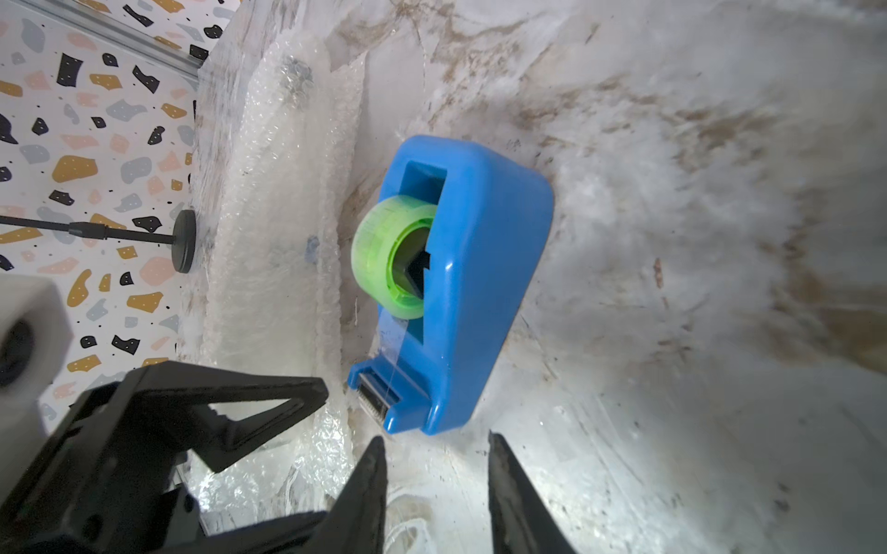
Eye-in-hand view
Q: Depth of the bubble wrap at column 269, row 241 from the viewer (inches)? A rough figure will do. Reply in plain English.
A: Close to 8 inches.
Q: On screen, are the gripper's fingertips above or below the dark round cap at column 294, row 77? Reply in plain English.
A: In the frame, the gripper's fingertips are below the dark round cap at column 294, row 77.
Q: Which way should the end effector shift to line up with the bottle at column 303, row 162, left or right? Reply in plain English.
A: Going by the photo, left.
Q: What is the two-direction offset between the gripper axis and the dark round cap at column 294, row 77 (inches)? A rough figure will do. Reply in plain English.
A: Needs 4 inches to the left and 4 inches up to point at the dark round cap at column 294, row 77.
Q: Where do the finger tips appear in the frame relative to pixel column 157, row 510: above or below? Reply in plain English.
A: The finger tips appear above pixel column 157, row 510 in the frame.
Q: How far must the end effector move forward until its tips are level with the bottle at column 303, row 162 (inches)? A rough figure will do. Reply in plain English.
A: That'd be 7 inches.
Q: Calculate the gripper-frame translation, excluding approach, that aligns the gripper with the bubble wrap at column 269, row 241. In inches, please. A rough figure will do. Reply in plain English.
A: Correction is 5 inches to the left and 0 inches up.
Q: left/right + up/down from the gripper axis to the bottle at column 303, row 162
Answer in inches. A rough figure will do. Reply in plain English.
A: In the tool frame, pointing the fingers straight at the bottle at column 303, row 162 calls for a shift of 4 inches to the left and 2 inches up.
